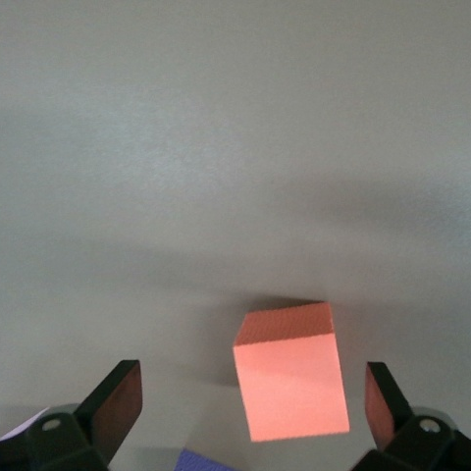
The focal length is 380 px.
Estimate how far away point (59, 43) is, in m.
0.252
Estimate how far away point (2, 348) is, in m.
0.291
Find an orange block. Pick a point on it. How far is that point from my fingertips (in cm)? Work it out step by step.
Where the fingertips would meet: at (253, 383), depth ≈ 16.4 cm
Orange block: at (288, 373), depth ≈ 21.9 cm
Forward = object depth - fingertip depth = 21.9 - 16.4 = 5.5 cm
Right of the fingertips ≈ 1.7 cm
Down from the fingertips ≈ 1.5 cm
Straight-line distance = sqrt(forward^2 + right^2 + down^2) = sqrt(5.5^2 + 1.7^2 + 1.5^2) = 5.9 cm
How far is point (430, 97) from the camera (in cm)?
24.8
